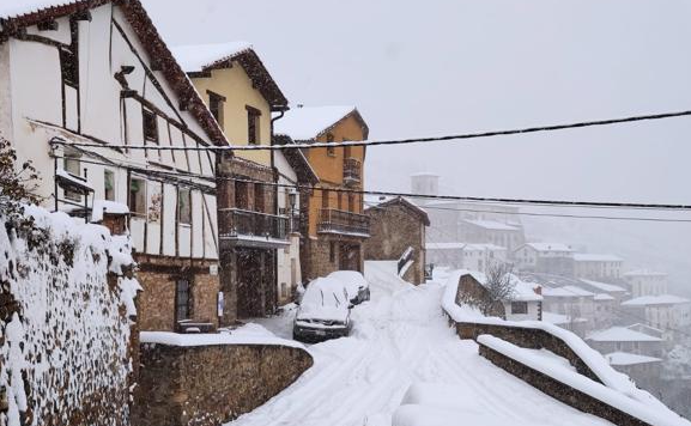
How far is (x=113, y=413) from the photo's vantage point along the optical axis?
844 centimetres

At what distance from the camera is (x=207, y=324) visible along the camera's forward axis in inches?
601

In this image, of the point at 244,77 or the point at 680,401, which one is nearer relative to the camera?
the point at 244,77

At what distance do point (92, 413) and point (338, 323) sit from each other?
40.8ft

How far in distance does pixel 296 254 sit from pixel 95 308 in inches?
780

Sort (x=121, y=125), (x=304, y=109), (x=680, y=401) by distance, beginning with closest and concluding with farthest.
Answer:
(x=121, y=125) → (x=304, y=109) → (x=680, y=401)

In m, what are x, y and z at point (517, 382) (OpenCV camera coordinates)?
(3.89, 3.82, 14.25)

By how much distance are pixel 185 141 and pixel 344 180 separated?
1692 centimetres

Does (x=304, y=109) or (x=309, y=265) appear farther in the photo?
(x=304, y=109)

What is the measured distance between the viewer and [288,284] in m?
26.7

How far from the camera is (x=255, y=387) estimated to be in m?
13.1

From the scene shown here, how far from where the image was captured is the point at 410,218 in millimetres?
40615

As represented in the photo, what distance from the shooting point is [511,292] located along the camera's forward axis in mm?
45144

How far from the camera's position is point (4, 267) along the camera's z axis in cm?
561

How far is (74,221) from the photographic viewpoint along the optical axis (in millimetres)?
7839

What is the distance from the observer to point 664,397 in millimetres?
62934

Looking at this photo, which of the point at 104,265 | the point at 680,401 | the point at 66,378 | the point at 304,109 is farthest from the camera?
the point at 680,401

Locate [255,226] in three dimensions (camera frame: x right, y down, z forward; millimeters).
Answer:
(-3178, 487, 22455)

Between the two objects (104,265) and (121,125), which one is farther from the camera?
(121,125)

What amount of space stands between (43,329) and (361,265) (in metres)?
28.5

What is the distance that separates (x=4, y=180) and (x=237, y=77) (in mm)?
17337

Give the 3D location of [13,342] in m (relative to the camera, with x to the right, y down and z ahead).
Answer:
(-2.96, 1.16, 5.68)

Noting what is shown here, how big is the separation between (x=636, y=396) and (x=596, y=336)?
2670 inches
